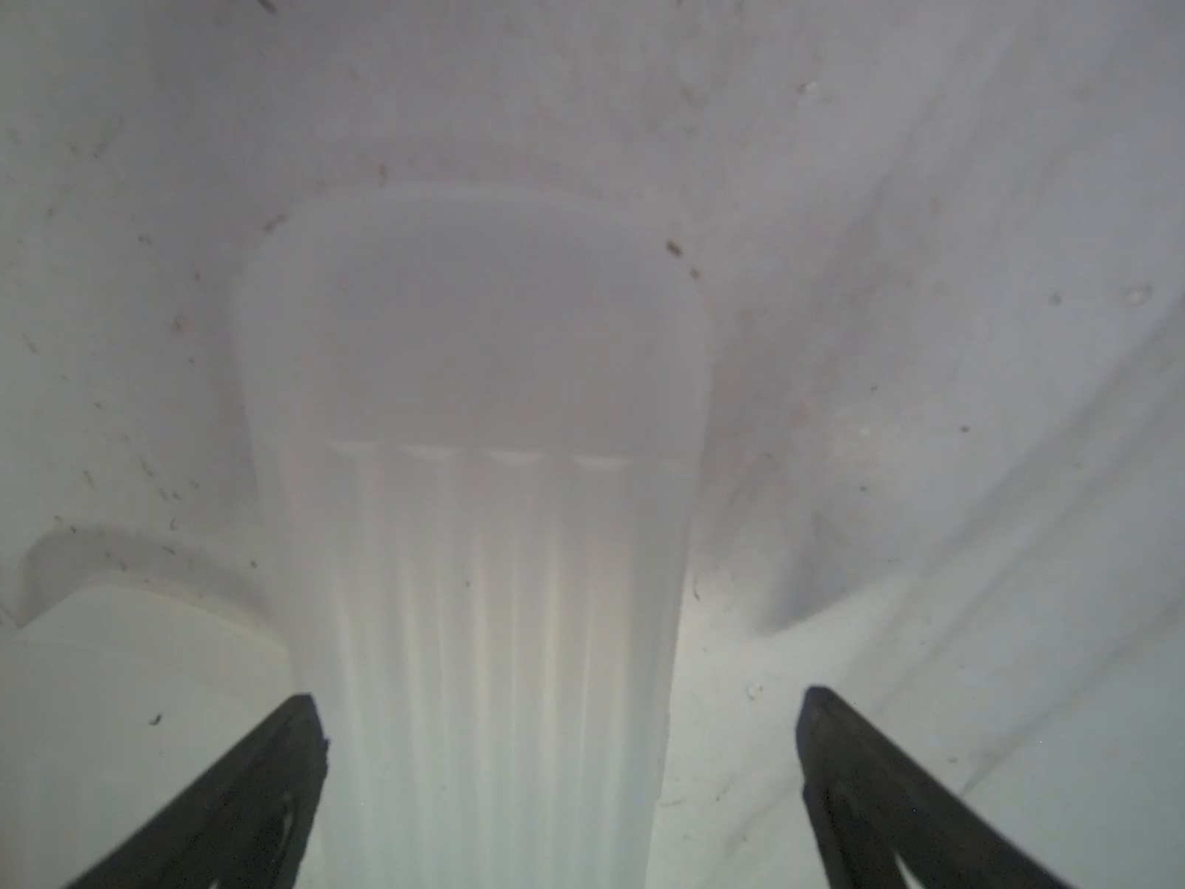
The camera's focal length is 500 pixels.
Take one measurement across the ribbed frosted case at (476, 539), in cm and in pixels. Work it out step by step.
Actual size ≈ 9.0 cm
Edge pixels: (275, 539), (684, 539)
Size in the image = 684 - 275 = 409 px
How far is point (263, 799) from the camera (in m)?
0.078
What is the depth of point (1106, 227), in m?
0.080
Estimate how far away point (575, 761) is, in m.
0.126
